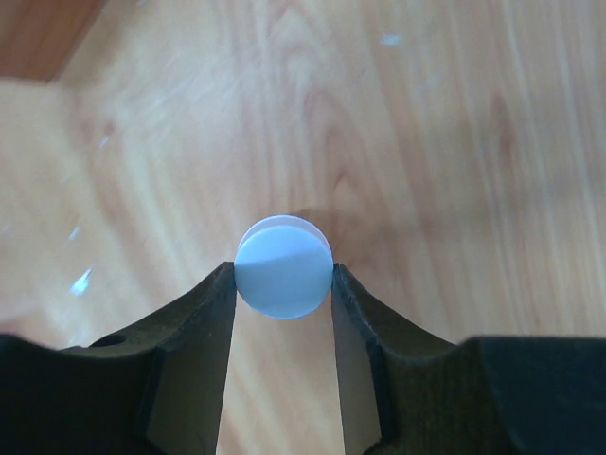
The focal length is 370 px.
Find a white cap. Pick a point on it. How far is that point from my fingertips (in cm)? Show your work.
Where the fingertips would meet: pixel (284, 273), depth ≈ 14.9 cm
White cap: pixel (282, 263), depth ≈ 13.8 cm
Ahead = object depth - fingertip depth = 13.8 - 14.9 = -1.1 cm
Right of the fingertips ≈ 0.0 cm
Down from the fingertips ≈ -0.5 cm
Straight-line distance = √(ahead² + right² + down²) = √((-1.1)² + 0.0² + (-0.5)²) = 1.2 cm
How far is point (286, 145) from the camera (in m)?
0.16
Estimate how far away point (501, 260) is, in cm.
16.2
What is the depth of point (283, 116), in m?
0.16
